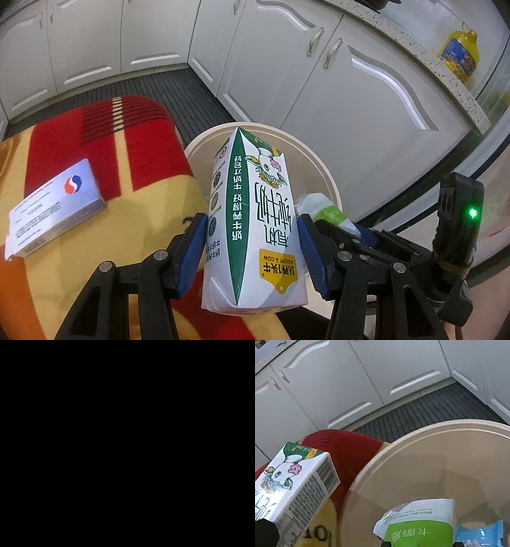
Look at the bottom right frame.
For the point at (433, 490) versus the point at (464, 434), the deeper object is the point at (433, 490).
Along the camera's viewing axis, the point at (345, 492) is 0.287 m out.
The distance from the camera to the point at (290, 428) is 1.398 m.
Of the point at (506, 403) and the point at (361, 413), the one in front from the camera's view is the point at (506, 403).
